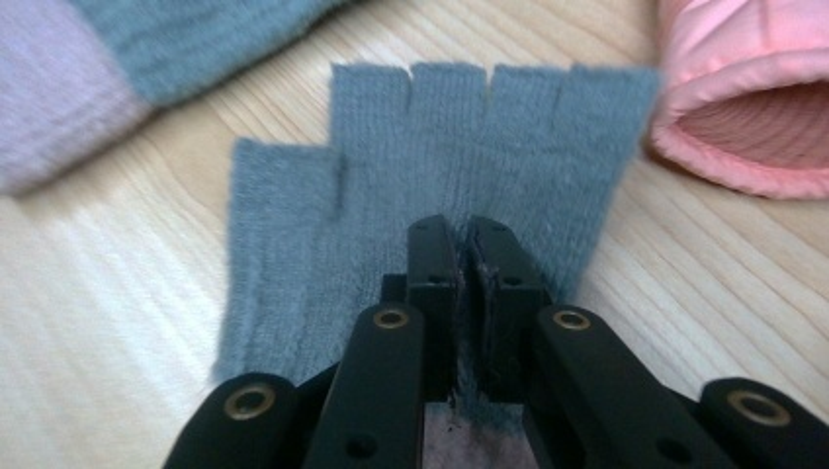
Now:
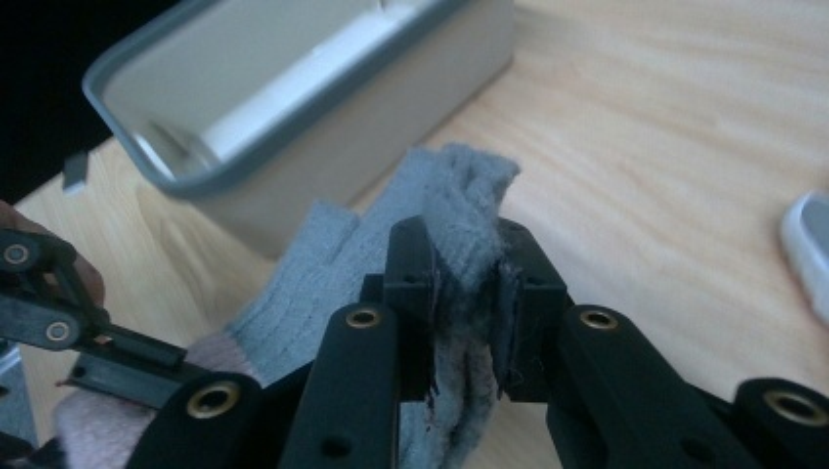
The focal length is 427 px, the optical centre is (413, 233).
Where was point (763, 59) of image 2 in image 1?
out of view
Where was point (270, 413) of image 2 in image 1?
on the gripper
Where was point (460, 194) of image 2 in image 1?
moved
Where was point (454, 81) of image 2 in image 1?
out of view
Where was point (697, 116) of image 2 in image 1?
out of view
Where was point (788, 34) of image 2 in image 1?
out of view
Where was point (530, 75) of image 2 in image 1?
out of view
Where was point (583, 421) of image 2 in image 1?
on the gripper
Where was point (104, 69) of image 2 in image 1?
out of view
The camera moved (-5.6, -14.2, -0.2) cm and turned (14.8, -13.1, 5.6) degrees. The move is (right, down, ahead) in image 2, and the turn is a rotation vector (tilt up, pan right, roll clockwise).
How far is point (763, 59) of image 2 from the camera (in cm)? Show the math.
Match in image 1: out of view, so can't triangulate
Estimated depth ≈ 26.8 cm
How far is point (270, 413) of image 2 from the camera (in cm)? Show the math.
Match in image 1: it moves with the camera, so can't triangulate
Estimated depth ≈ 6.1 cm
